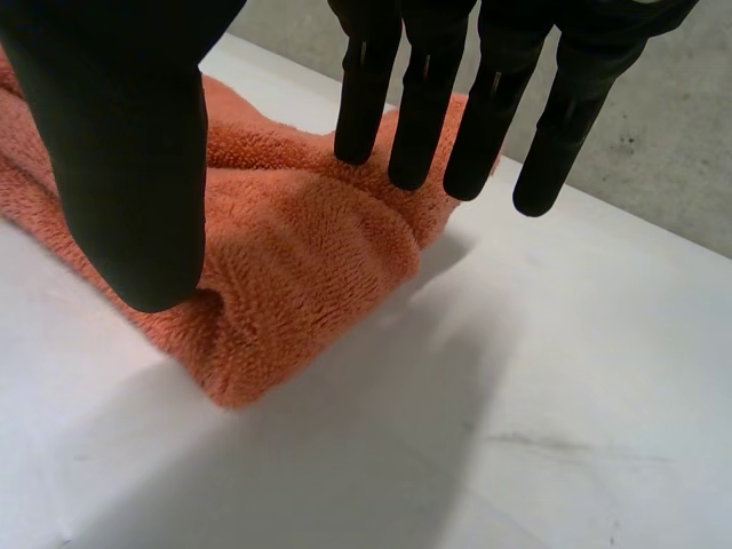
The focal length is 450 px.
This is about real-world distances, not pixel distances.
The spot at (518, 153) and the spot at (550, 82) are 3.7 in apart.
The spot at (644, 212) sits 21.9 in from the camera.
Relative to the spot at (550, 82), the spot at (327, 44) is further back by 5.4 in.
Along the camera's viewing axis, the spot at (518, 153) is 24.1 in out.
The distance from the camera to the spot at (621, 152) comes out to 21.7 in.
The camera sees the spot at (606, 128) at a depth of 21.7 in.
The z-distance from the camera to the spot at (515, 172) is 22.4 in.
